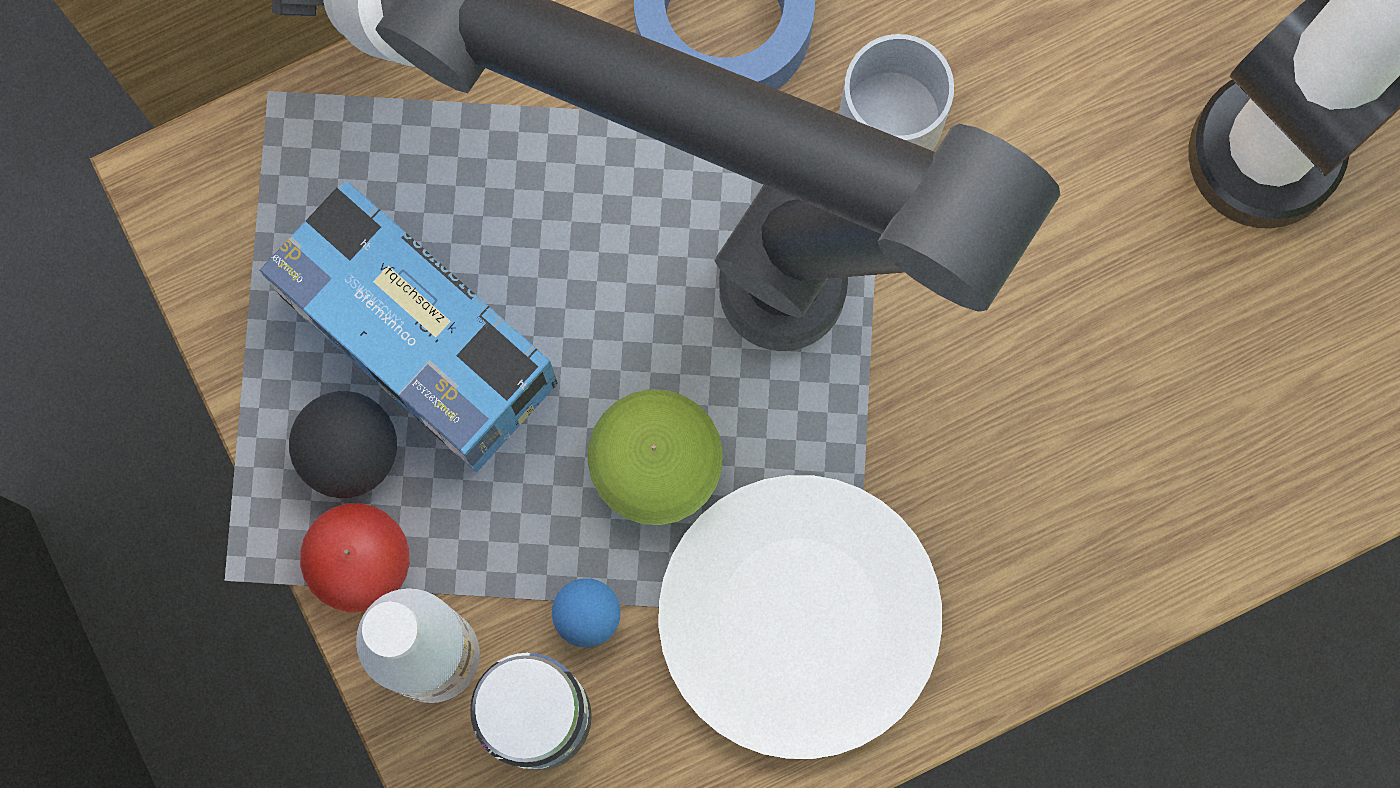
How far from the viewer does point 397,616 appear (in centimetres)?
147.0

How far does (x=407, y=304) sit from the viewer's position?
1638 mm

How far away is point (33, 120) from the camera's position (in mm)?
2723

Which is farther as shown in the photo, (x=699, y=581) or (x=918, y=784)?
(x=918, y=784)

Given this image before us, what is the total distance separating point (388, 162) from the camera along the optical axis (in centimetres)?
174.3

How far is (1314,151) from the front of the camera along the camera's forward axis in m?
1.56

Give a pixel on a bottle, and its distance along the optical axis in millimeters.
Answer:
(417, 646), 1493 millimeters

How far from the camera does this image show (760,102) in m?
1.34

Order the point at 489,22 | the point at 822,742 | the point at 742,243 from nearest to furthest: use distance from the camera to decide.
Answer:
the point at 489,22
the point at 742,243
the point at 822,742

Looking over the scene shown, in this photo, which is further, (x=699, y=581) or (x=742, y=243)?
(x=699, y=581)

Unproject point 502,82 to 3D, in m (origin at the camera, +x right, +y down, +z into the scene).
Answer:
(-0.128, -0.202, 1.754)

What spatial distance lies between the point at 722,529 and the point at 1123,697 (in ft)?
3.42

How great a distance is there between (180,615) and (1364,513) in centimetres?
132.6

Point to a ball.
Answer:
(342, 444)

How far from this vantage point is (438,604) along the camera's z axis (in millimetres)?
1555

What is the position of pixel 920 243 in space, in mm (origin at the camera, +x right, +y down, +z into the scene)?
(103, -70, 1267)

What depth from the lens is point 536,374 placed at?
1.63m

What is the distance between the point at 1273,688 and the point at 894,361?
3.450 feet

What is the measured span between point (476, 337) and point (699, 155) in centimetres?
31.1
